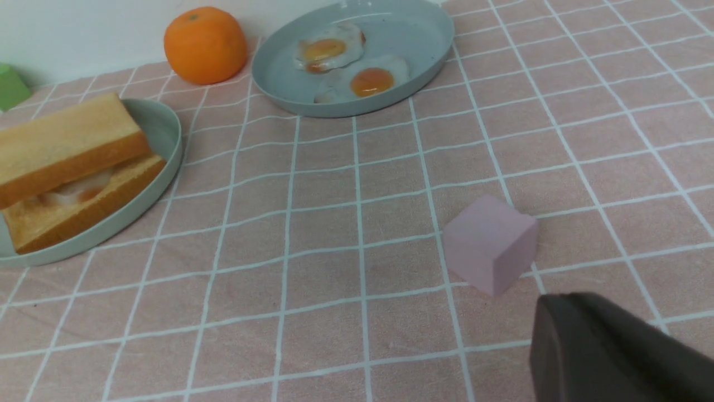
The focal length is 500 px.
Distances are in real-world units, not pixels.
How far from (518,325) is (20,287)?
1.072 ft

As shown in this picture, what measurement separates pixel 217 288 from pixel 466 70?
26.7cm

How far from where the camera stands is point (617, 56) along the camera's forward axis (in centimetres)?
39.7

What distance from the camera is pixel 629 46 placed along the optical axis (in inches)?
15.91

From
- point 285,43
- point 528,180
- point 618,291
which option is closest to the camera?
point 618,291

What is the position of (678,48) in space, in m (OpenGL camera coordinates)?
(0.238, 0.124, -0.389)

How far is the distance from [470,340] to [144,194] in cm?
25.2

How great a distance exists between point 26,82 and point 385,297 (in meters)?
0.534

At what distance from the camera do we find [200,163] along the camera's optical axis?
1.336 feet

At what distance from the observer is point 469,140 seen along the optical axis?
1.191 feet

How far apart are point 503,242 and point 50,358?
26.9 cm

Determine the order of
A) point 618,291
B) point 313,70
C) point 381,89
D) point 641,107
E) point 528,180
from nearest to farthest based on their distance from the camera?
point 618,291
point 528,180
point 641,107
point 381,89
point 313,70

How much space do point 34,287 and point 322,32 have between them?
0.336 m

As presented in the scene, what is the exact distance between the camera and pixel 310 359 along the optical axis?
0.265 meters

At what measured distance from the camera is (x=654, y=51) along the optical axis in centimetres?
39.3

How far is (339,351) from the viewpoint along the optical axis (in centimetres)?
26.5

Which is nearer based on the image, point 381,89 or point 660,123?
point 660,123

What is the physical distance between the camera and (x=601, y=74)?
0.386 m

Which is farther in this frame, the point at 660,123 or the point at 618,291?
the point at 660,123

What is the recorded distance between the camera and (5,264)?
1.156 ft

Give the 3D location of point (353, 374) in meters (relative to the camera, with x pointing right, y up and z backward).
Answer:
(-0.007, -0.082, -0.254)

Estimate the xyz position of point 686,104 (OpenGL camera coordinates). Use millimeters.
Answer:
(215, 72, -344)

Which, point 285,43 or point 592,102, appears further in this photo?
point 285,43
